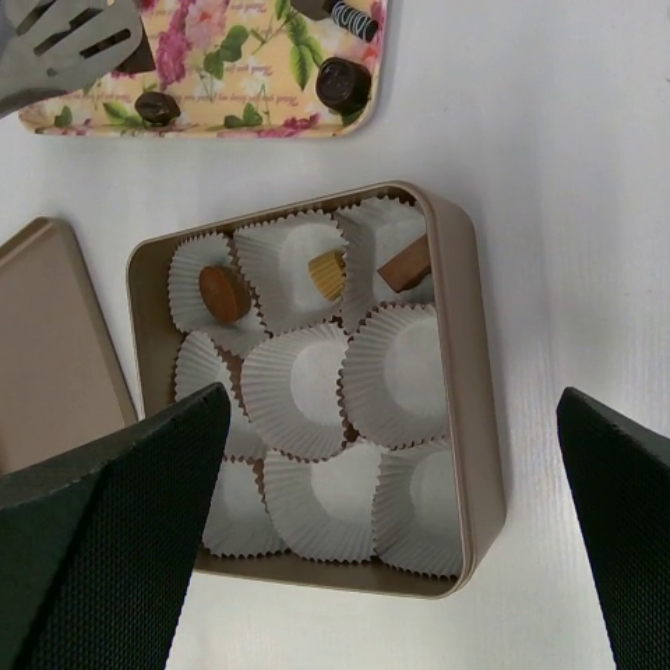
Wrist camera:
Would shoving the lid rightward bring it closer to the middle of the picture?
Yes.
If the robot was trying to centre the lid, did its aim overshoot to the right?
Yes.
